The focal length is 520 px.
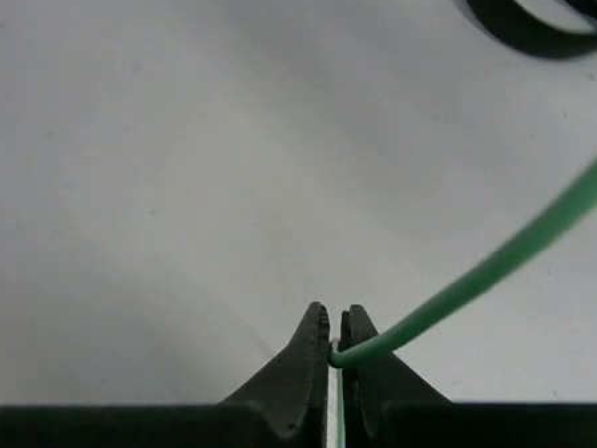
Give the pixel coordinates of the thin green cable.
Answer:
(548, 216)

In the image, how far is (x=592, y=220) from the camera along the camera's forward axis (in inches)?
13.92

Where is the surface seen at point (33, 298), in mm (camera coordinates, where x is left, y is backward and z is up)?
(152, -312, -43)

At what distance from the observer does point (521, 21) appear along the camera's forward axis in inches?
14.92

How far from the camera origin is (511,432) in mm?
31

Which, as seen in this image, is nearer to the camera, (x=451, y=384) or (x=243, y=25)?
(x=451, y=384)

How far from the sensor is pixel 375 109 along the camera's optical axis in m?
0.37

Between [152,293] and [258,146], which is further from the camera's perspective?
[258,146]

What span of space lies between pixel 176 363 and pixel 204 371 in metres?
0.02

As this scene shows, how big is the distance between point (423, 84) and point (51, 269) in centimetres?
27.8

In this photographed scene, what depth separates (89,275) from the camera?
318 millimetres

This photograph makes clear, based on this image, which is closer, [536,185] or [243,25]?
[536,185]

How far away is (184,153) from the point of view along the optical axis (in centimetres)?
35.0

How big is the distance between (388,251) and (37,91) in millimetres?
254

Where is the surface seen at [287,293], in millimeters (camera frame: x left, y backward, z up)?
(6, -322, -42)

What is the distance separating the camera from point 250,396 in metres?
0.08

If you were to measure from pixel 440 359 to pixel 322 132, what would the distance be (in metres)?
0.17

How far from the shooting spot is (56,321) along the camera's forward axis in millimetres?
308
